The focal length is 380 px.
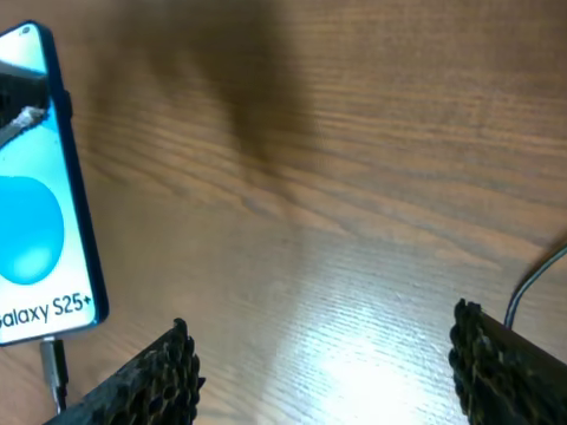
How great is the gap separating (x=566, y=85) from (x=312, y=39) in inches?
7.12

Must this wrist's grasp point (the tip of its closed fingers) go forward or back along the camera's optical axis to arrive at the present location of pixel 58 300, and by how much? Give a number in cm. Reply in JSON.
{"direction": "forward", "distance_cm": 9.7}

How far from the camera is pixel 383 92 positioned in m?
0.277

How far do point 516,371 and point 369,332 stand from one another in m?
0.235

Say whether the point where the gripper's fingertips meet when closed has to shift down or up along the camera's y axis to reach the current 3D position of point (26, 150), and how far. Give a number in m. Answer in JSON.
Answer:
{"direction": "up", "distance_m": 0.065}

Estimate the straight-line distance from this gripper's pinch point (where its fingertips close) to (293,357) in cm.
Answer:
24.0

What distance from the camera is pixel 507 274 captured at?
9.52 inches

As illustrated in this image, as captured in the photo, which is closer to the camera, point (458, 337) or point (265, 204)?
point (458, 337)

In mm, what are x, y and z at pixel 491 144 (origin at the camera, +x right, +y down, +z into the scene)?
(138, -45, 244)

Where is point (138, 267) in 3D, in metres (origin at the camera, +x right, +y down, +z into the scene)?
(-0.146, 0.056, 0.400)

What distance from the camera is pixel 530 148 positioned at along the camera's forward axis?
233 millimetres

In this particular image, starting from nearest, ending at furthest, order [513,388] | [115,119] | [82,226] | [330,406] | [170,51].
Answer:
[513,388], [82,226], [330,406], [170,51], [115,119]

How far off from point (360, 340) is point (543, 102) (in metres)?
0.208

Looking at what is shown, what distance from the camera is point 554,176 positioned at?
22.7cm

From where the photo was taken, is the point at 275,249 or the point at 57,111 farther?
the point at 275,249

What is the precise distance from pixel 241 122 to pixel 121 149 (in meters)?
0.149

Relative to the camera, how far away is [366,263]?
287 millimetres

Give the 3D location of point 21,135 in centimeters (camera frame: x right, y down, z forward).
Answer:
(-12.8, -3.8, 19.6)

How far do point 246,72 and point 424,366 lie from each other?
27.5 centimetres

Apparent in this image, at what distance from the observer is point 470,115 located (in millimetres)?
249

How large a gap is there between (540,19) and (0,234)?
33.3 centimetres

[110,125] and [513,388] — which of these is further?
[110,125]

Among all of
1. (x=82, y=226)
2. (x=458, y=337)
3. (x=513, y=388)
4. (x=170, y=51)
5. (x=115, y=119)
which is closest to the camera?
(x=513, y=388)

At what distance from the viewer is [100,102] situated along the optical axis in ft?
1.375

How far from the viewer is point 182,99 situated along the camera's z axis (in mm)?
366

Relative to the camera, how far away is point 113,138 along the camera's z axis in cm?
41.2

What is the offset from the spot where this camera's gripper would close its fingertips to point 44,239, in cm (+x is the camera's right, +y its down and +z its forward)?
(-12.3, -2.1, 9.9)
